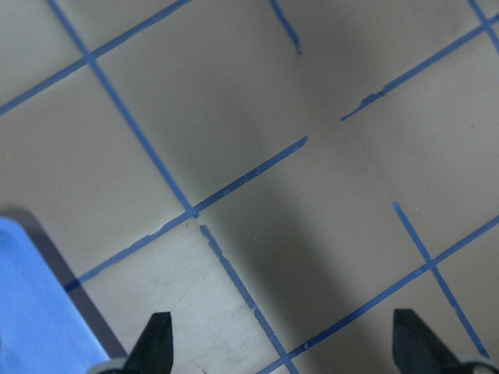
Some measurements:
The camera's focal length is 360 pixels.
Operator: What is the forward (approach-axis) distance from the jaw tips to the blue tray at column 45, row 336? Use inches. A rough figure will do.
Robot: approximately 11 inches
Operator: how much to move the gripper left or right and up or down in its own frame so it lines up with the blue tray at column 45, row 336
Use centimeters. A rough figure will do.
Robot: left by 28 centimeters, down by 17 centimeters
